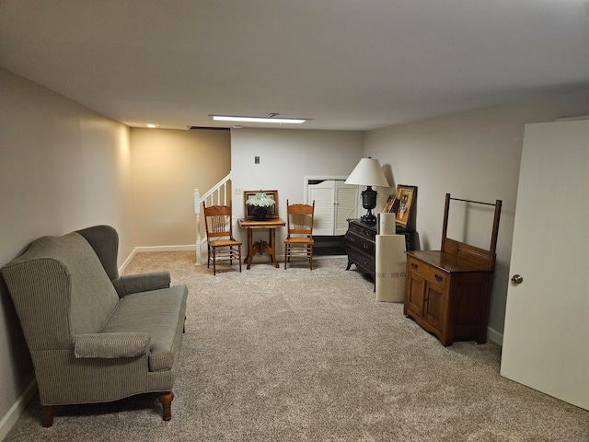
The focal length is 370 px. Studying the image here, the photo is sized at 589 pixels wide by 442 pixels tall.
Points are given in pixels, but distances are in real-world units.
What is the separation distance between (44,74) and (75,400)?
2.05 metres

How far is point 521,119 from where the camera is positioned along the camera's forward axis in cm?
311

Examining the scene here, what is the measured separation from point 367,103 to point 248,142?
290 centimetres

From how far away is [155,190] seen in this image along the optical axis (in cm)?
650

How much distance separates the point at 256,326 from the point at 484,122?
296 centimetres

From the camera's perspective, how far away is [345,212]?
626cm

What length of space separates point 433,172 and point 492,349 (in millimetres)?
2029

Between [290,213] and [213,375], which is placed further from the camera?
[290,213]

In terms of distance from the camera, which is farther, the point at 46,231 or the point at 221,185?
the point at 221,185

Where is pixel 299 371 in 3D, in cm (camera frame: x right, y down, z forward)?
(4, 116, 282)

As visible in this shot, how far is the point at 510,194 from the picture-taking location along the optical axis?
320 cm

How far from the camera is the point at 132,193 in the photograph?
6.40 meters

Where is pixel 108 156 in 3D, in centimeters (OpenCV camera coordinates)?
(-243, -85, 476)

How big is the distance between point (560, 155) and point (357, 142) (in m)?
3.96

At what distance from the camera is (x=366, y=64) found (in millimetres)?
2002

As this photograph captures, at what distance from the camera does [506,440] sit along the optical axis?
2.13 metres

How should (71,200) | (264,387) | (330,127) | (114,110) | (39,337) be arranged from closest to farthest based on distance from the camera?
(39,337)
(264,387)
(71,200)
(114,110)
(330,127)

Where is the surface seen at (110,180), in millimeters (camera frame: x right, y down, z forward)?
(-2459, -548, 4895)

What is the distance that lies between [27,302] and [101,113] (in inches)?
118

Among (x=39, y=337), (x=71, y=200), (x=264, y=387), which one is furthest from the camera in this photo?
(x=71, y=200)

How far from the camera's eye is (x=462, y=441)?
6.96ft

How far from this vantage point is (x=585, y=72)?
2.14 meters

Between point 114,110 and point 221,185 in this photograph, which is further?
point 221,185
